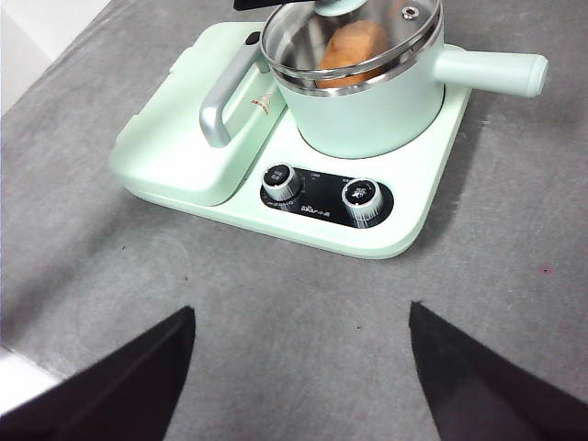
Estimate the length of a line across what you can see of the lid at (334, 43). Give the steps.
Real span ≈ 13.9 cm
Edge pixels: (262, 43), (421, 43)
Span in the image = 421 - 262 = 159 px
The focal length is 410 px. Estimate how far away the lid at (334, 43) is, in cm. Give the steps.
Depth = focal length · real span / span in the image = 410 · 13.9 / 159 = 35.8 cm
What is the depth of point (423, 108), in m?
0.368
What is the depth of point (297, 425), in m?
0.341
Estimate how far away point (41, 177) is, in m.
0.647
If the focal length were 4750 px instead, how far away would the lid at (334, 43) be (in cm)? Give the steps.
Depth = focal length · real span / span in the image = 4750 · 13.9 / 159 = 415.3 cm
